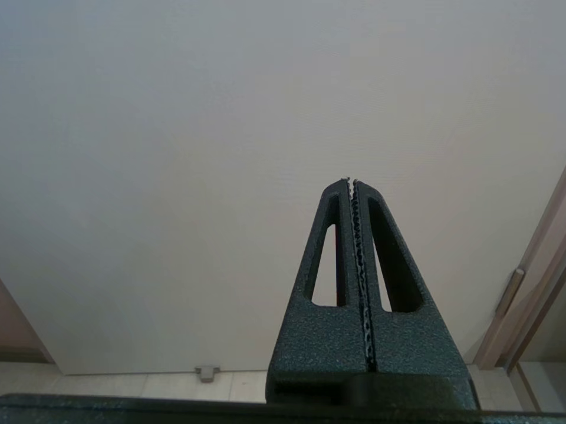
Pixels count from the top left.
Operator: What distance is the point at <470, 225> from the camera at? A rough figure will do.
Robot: about 59 centimetres
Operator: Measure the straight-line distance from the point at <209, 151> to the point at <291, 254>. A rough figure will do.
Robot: about 22 centimetres
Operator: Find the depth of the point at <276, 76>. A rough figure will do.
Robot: about 47 centimetres
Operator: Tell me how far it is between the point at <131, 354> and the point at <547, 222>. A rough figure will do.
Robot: about 84 centimetres
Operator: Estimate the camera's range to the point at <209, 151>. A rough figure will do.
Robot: about 54 centimetres
